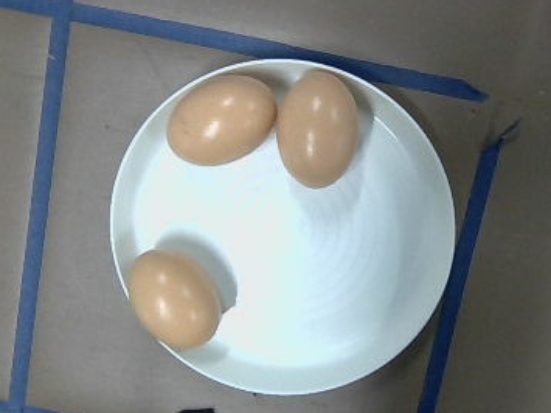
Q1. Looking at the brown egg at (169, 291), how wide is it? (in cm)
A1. I'd put it at 5.7 centimetres.

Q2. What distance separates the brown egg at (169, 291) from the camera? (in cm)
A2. The brown egg at (169, 291) sits about 37.7 centimetres away.

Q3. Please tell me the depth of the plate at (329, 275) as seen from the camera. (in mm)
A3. Somewhere near 402 millimetres.

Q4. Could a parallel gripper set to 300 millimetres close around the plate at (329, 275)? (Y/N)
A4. Y

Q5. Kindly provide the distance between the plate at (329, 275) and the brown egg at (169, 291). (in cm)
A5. Straight line: 8.7 centimetres.

